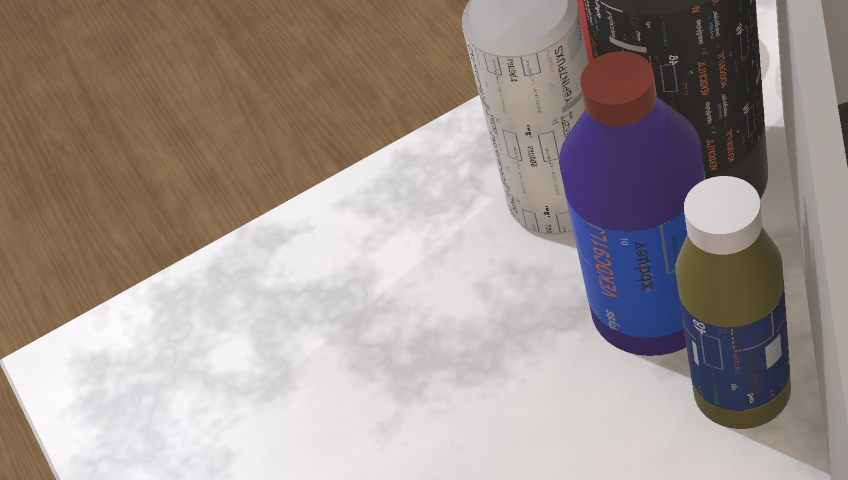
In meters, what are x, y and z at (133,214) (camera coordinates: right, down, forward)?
(-0.339, -0.030, 2.017)

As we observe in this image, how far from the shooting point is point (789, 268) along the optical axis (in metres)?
0.821

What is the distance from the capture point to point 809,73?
2.190 ft

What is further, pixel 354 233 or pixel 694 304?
pixel 354 233

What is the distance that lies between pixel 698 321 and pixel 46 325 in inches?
52.43

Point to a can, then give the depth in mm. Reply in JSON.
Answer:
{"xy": [529, 98], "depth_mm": 783}

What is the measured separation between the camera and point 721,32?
748 millimetres

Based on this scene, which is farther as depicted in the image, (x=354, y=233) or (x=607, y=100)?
(x=354, y=233)

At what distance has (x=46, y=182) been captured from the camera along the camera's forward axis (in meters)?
2.080

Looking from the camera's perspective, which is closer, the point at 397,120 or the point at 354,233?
the point at 354,233

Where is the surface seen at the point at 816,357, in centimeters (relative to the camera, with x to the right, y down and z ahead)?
(17.5, 5.2, 77.0)

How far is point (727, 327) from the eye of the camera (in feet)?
2.339

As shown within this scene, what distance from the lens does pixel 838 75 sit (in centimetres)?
84.1

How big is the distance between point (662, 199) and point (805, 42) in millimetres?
90

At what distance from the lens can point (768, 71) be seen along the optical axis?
90.3 cm

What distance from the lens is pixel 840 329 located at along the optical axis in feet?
1.939

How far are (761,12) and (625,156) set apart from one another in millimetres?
253

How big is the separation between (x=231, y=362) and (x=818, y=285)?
309 mm
